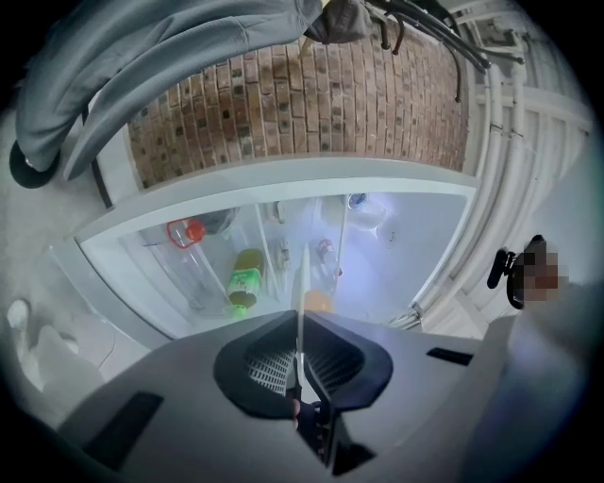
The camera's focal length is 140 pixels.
the spot at pixel (339, 275) compared to the spot at pixel (426, 177), nearer: the spot at pixel (426, 177)
far object the spot at pixel (211, 280) vs the spot at pixel (187, 236): the spot at pixel (211, 280)
distance between the spot at pixel (242, 336) and the spot at pixel (275, 194): 12.1cm
the spot at pixel (235, 329) vs the spot at pixel (275, 194) closest: the spot at pixel (235, 329)
the spot at pixel (242, 336) depth from viewpoint: 6.5cm
